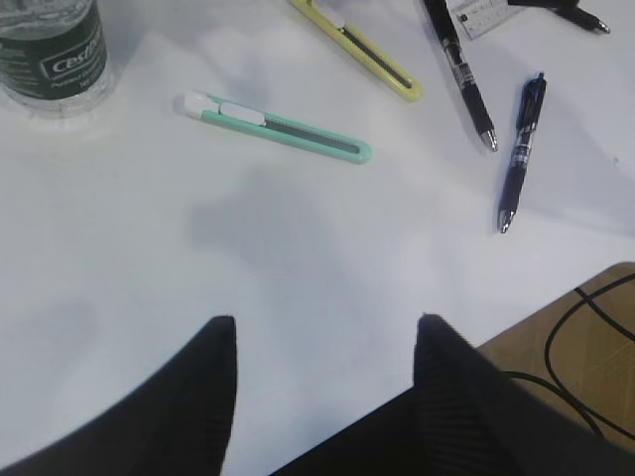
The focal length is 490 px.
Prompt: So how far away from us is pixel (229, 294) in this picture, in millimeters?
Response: 293

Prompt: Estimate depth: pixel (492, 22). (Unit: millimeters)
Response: 409

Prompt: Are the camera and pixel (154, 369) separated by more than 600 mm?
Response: no

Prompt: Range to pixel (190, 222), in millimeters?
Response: 297

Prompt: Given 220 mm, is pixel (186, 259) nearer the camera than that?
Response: no

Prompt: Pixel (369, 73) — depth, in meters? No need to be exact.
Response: 0.36

